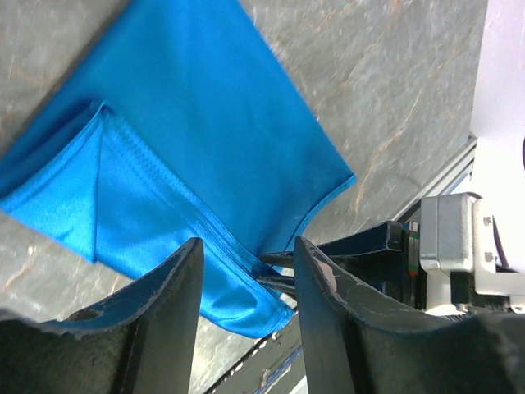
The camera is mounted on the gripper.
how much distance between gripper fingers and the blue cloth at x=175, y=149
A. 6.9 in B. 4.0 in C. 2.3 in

B. 4.0 in

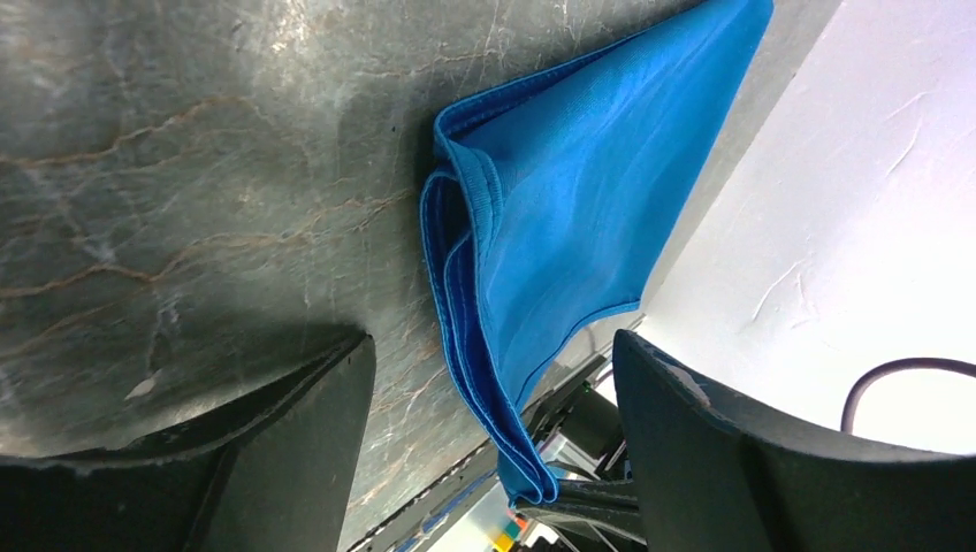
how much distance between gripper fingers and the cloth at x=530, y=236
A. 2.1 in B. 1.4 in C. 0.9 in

A. 2.1 in

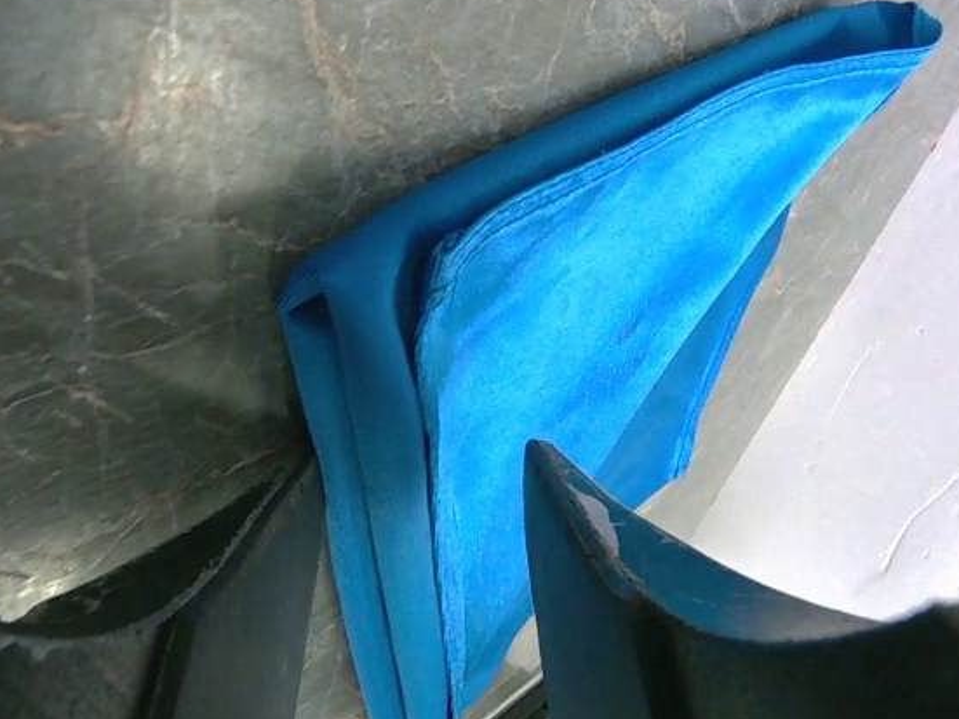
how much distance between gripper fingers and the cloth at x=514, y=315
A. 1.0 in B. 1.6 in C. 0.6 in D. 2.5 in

B. 1.6 in

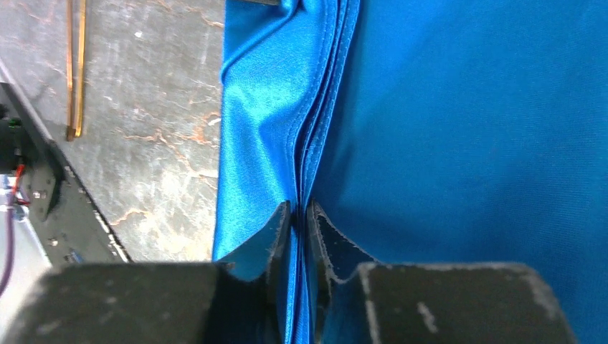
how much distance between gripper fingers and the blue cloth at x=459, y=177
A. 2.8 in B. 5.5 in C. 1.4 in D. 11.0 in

A. 2.8 in

